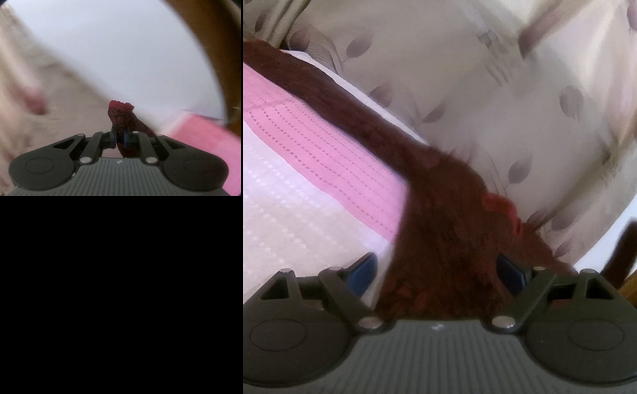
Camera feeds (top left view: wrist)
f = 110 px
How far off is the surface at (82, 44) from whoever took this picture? Around 296 millimeters.
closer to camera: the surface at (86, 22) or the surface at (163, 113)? The surface at (86, 22).
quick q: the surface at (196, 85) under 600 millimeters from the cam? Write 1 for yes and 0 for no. 1
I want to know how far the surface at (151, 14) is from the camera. Around 279 millimeters.
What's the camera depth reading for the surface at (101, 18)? Around 278 millimeters.
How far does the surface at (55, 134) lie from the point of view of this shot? Around 314 millimeters.
